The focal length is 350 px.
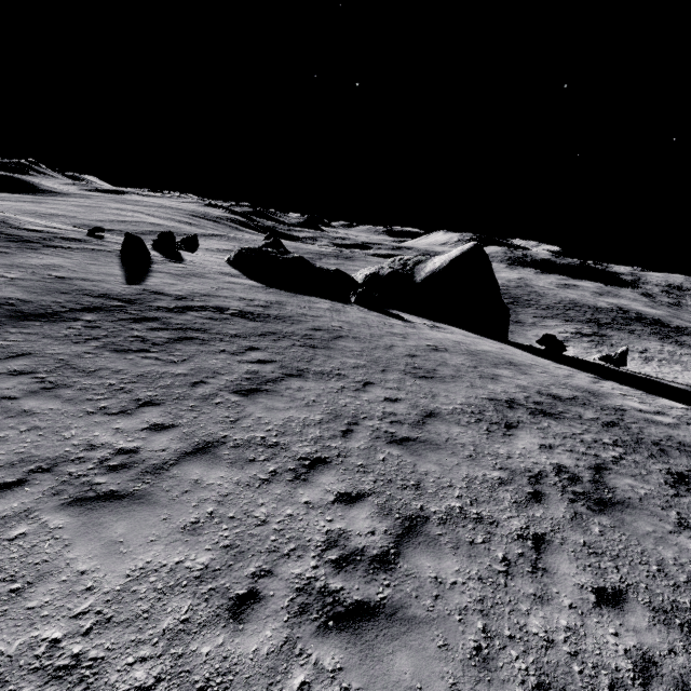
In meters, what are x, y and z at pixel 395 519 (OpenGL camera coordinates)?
(0.85, -2.95, -5.85)

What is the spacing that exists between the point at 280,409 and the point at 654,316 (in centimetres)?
8954

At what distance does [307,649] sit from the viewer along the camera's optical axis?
389cm

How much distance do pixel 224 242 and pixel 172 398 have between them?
73.4m

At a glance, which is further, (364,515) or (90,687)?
(364,515)

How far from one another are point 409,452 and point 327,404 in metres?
2.49

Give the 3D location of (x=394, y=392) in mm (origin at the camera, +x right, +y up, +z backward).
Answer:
(1474, -1409, -10367)

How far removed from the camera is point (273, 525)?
5.37 metres

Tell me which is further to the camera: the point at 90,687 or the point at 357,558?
the point at 357,558

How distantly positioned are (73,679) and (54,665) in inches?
10.6

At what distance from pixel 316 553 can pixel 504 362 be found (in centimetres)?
1338

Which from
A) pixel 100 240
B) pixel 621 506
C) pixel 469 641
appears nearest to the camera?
pixel 469 641

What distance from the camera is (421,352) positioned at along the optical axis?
14.2 metres

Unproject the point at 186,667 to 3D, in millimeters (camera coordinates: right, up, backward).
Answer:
(-1643, -3325, -3564)

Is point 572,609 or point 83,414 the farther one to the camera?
point 83,414

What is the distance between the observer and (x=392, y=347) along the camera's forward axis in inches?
559

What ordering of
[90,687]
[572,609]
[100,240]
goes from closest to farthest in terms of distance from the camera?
[90,687]
[572,609]
[100,240]

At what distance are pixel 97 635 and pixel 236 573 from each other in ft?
4.92

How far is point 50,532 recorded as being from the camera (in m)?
4.67

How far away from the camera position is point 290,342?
12.7 metres

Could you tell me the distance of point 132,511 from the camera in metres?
5.19

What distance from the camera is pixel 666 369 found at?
3803 cm

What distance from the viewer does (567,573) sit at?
539cm
